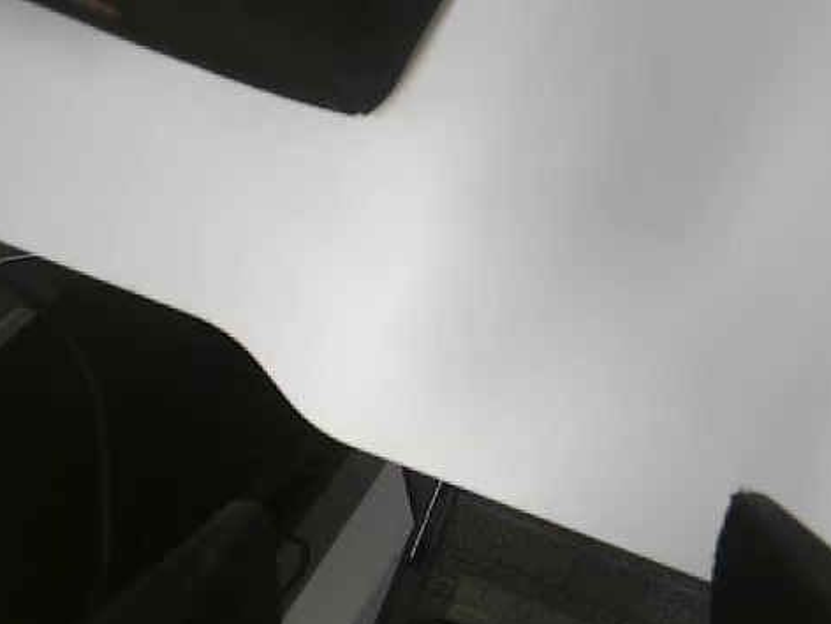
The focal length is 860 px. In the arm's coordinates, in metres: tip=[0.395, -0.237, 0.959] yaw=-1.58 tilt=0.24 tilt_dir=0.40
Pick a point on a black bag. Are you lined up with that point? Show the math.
Black bag: pixel (291, 44)
Spot straight below the gripper: (539, 349)
Offset right in the picture ≈ -0.076 m
Offset up in the picture ≈ 0.097 m
Picture right, in the arm's axes = (cos(yaw), sin(yaw)) = (cos(-1.58), sin(-1.58)) = (-0.009, -1.000)
Picture up, in the arm's axes = (-sin(yaw), cos(yaw)) = (1.000, -0.009)
Move = offset right × picture right + offset up × picture up = -0.076 × (-0.009, -1.000) + 0.097 × (1.000, -0.009) = (0.098, 0.075) m
Target = tip + move = (0.395, -0.237) + (0.098, 0.075) = (0.493, -0.162) m
Distance to move = √(0.098² + 0.075²) = 0.123 m
Lined up (within 0.02 m)? 0.123 ≥ 0.02, so no
